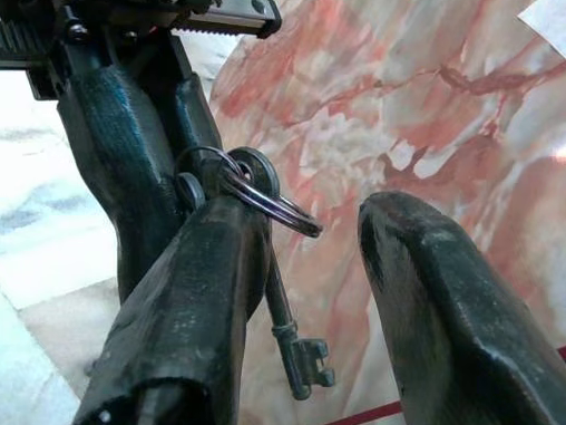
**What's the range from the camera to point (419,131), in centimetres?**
33.0 cm

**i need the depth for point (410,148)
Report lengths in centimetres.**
33.2 cm

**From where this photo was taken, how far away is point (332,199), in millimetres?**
401 mm

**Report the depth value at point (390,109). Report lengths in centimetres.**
37.3 cm

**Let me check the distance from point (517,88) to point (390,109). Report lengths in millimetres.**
121 mm

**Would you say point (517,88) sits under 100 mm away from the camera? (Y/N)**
N

